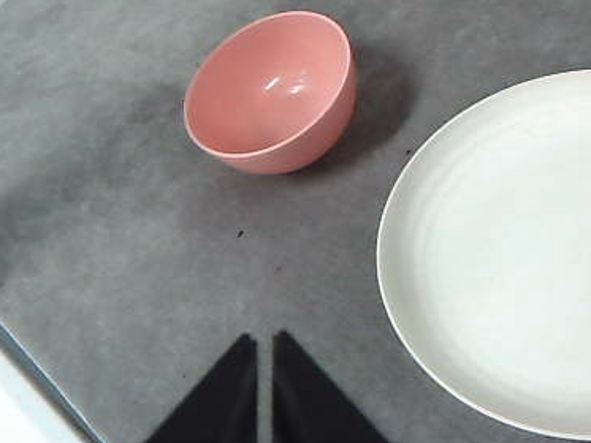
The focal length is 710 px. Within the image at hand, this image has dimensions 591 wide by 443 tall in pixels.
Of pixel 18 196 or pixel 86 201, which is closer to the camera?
pixel 86 201

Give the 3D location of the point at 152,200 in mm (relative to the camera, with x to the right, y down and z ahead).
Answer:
(-106, -16, 527)

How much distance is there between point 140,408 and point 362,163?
20.7cm

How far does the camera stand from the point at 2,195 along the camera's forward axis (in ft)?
1.977

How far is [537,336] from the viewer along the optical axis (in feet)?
1.177

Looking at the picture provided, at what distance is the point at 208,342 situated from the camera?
17.45 inches

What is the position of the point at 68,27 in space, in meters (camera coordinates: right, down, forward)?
(-0.226, -0.194, 0.696)

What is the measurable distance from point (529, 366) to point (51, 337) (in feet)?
1.040

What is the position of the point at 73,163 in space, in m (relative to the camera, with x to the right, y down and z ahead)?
(-0.185, -0.048, 0.587)

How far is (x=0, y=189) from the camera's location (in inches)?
23.98

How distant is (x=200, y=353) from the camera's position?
0.441 m

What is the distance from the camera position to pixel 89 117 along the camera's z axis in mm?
609

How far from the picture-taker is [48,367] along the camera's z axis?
1.592 ft

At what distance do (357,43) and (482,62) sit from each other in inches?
3.91

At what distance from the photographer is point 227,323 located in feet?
1.458

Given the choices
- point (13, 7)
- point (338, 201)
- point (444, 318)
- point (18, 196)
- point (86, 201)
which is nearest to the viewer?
point (444, 318)

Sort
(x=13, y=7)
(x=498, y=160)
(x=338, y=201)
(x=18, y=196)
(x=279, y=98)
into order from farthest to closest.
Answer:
(x=13, y=7)
(x=18, y=196)
(x=279, y=98)
(x=338, y=201)
(x=498, y=160)

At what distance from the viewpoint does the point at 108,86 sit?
621mm

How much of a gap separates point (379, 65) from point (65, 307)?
28.1cm

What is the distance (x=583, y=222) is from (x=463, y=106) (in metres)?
0.113

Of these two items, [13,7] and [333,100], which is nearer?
[333,100]

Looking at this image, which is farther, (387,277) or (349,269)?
(349,269)

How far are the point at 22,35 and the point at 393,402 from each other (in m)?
0.563
